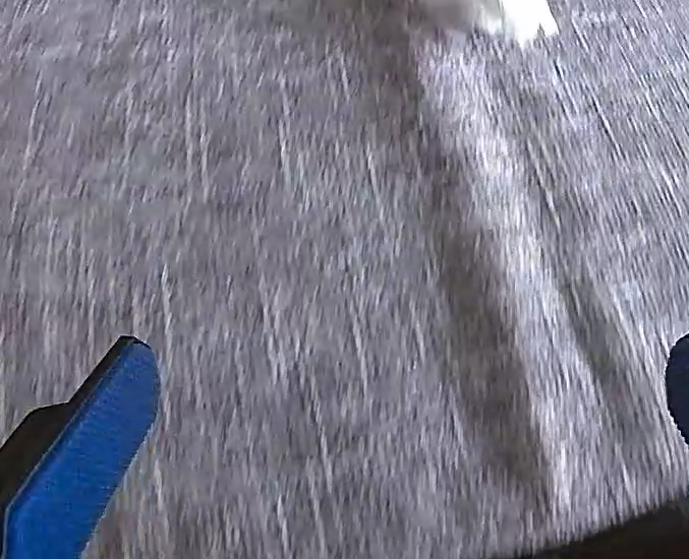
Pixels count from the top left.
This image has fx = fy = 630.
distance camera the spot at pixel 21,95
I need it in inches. 9.1in
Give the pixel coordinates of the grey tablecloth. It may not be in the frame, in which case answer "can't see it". 213,141
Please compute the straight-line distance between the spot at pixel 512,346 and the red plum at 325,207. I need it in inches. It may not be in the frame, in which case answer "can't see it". can't see it
